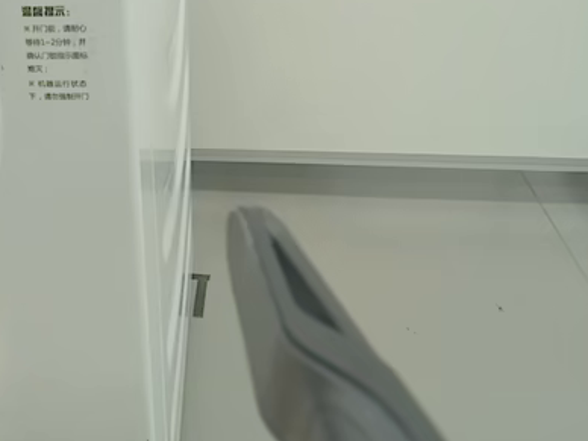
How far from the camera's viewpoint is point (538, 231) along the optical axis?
3.309ft

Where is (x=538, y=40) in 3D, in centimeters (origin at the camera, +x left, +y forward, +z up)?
(-25.6, 91.6, 20.0)

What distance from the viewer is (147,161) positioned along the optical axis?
1.159ft

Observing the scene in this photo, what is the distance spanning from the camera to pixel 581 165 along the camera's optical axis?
1018 mm

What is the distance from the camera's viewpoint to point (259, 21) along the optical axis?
87.8 centimetres

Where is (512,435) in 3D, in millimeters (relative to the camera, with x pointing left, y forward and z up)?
(-174, 730, -178)

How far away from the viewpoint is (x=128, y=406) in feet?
1.33

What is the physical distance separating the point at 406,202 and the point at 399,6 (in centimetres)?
26.5

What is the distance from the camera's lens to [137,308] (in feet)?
1.21

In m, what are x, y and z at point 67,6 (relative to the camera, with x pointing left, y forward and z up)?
(0.087, 0.283, 0.085)

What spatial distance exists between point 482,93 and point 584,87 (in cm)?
10.4

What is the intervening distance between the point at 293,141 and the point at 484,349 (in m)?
0.32

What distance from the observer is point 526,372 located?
802 mm

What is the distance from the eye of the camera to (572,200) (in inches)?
42.12

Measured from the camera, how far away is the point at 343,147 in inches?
38.70
